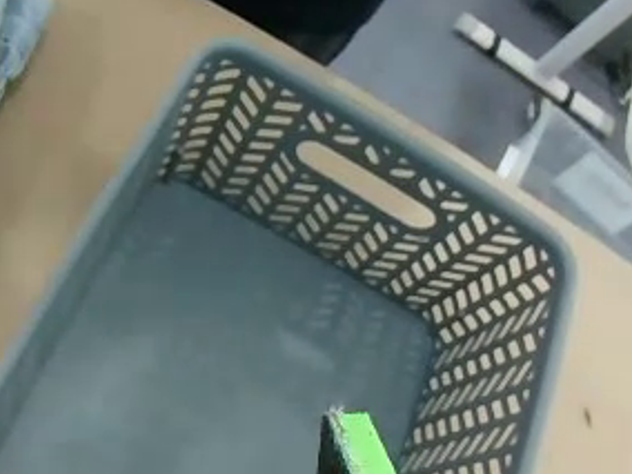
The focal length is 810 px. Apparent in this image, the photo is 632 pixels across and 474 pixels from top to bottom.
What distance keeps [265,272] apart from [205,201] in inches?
2.16

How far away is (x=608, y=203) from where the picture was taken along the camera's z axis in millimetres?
1840

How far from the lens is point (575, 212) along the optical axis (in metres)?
1.850

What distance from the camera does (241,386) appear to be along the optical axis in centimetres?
43.6

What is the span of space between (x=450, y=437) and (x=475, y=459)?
3.3 centimetres

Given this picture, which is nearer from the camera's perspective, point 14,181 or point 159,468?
point 159,468

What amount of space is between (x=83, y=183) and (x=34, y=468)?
16.5 cm

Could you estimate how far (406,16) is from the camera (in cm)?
191.5

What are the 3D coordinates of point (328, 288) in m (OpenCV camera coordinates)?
(0.008, 0.030, 0.482)

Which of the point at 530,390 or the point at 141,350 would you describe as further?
the point at 141,350

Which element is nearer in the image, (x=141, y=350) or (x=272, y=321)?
(x=141, y=350)

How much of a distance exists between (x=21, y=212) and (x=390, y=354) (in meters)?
0.231

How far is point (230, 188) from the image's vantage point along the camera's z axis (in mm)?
460

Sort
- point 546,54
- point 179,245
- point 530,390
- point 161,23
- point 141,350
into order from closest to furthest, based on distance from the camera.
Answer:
point 530,390
point 141,350
point 179,245
point 161,23
point 546,54

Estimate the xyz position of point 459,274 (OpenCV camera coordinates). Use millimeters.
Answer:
(82, 21, 455)

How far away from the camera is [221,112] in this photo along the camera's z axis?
0.413 metres

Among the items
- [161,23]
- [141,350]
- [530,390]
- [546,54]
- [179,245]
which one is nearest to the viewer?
[530,390]

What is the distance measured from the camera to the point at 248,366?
44.2 centimetres

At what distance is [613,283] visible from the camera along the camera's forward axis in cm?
59.4

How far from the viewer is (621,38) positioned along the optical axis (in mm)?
2055

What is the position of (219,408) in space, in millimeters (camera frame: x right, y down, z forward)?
(-51, 92, 425)

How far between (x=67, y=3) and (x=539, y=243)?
12.95 inches

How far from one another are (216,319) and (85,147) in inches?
5.02
